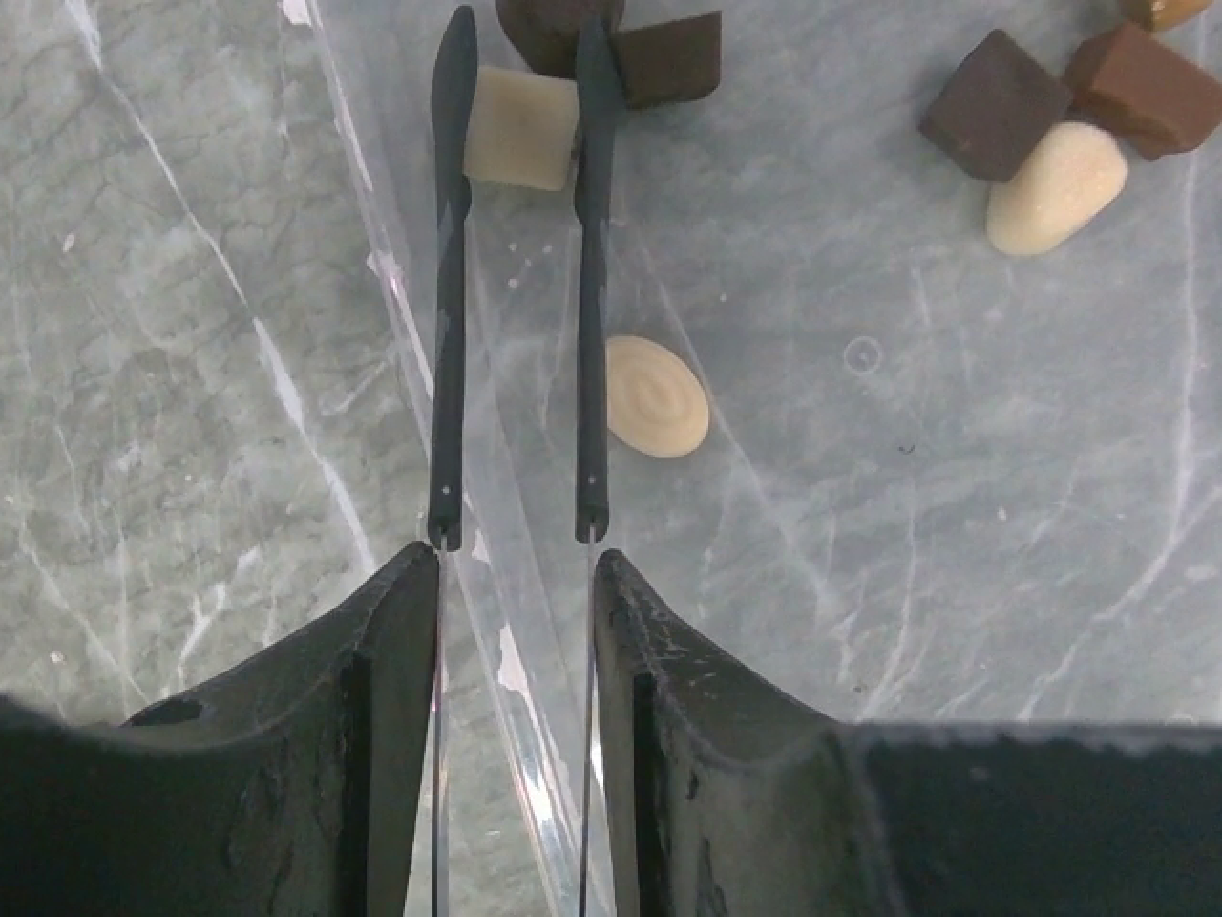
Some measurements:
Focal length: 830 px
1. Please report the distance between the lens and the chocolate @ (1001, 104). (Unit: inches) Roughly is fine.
I'd estimate 8in.
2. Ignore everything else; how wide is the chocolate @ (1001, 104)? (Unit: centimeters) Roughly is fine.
3cm wide.
